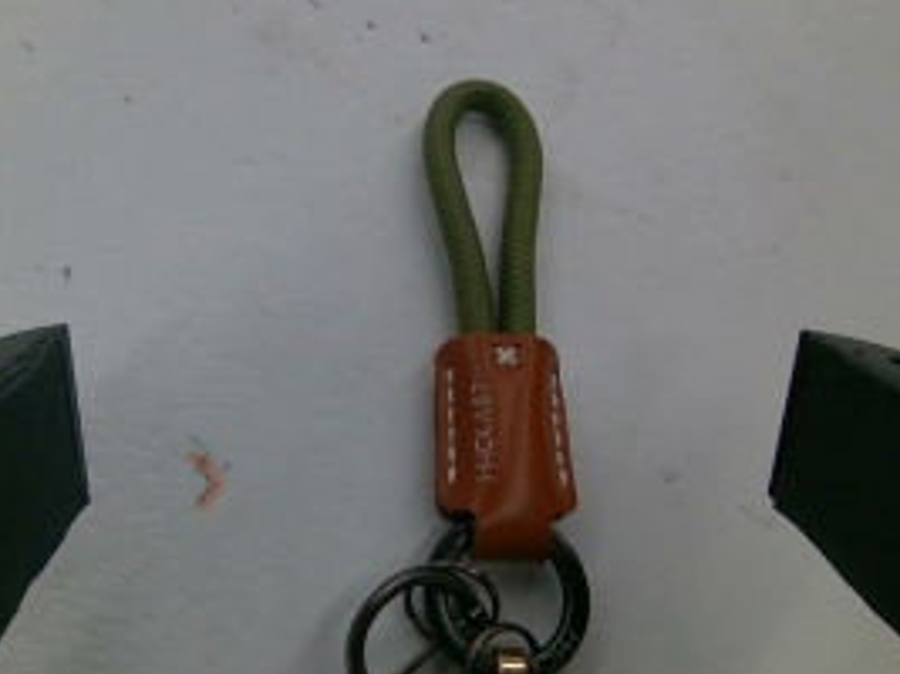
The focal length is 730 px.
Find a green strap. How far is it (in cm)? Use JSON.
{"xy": [476, 96], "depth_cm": 16.8}
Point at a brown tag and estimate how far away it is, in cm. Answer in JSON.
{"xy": [503, 453], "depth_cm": 12.4}
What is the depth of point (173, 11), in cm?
18.5
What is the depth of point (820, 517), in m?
0.089
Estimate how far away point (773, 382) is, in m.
0.146
